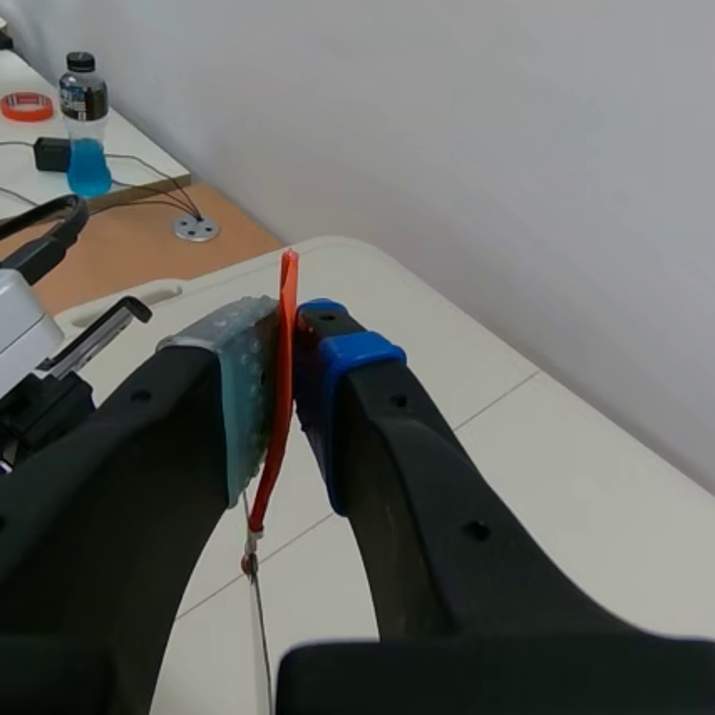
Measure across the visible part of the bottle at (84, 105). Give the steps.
Physical span ≈ 22.1 cm
Endpoints: (79, 52), (93, 195)
Span in the image = √((93 − 79)² + (195 − 52)²) = 144 px
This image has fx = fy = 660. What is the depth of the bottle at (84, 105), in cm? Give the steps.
Distance = focal length × physical span ÷ span in the image = 660 × 22.1 ÷ 144 = 101.3 cm
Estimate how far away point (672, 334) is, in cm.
64.4
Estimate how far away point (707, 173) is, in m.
0.57
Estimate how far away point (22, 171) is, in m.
1.06
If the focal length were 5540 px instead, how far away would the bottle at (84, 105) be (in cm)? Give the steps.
Distance = focal length × physical span ÷ span in the image = 5540 × 22.1 ÷ 144 = 850.2 cm
